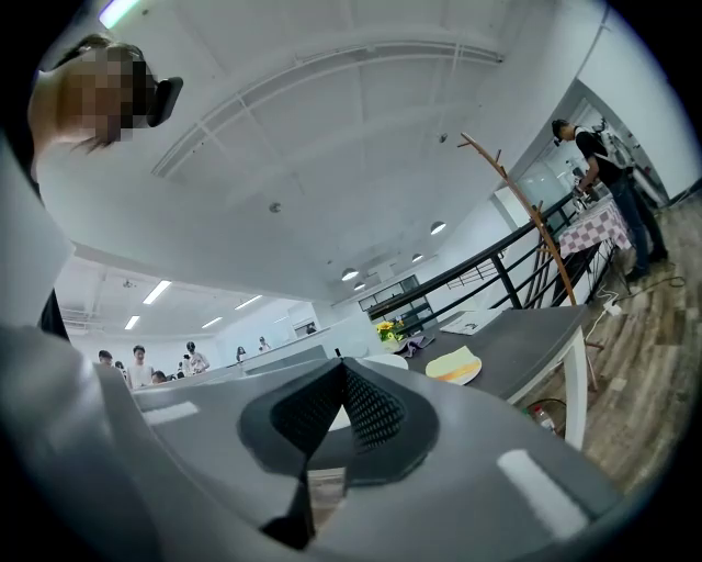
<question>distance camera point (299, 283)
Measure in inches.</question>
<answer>~179.2 in</answer>
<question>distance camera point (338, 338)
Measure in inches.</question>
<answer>~15.0 in</answer>
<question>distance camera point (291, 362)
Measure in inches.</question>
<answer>~16.5 in</answer>
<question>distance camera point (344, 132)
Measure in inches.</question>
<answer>~84.9 in</answer>
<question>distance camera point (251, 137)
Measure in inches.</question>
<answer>~65.5 in</answer>
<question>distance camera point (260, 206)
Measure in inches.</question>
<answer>~108.5 in</answer>
